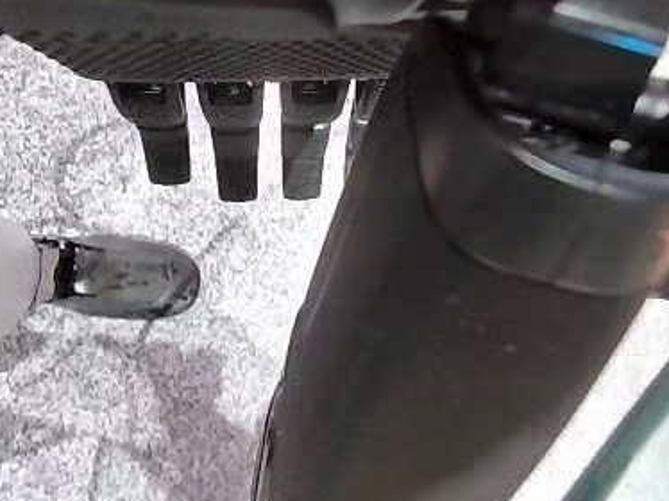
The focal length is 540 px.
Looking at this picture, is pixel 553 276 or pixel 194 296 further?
pixel 194 296

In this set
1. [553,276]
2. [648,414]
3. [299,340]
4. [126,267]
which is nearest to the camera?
[553,276]

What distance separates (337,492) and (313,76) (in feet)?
0.223

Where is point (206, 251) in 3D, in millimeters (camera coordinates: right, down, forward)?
(-116, 1, 483)

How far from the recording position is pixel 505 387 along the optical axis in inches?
2.51

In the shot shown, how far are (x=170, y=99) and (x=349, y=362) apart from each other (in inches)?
3.80

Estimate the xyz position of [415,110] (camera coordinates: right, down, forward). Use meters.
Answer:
(0.008, -0.014, 0.055)

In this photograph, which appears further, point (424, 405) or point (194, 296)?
point (194, 296)

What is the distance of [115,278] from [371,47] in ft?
1.283

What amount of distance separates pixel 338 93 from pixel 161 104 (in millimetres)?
46

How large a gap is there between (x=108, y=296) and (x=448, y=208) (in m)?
0.417

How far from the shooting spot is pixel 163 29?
6.1 cm

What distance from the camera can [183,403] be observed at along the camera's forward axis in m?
0.458

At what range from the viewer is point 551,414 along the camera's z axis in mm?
68

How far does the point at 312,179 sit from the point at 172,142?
0.055 m

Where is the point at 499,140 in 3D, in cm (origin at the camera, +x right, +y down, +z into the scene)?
(1.5, -1.0, 5.0)

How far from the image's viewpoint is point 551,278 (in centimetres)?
5.5

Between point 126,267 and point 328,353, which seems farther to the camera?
point 126,267

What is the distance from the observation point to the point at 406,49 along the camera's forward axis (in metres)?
0.062

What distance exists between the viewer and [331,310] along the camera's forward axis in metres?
0.066

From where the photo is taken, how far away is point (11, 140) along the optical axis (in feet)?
1.424

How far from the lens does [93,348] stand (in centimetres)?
44.1

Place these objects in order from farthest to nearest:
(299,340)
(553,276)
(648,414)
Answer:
(648,414), (299,340), (553,276)
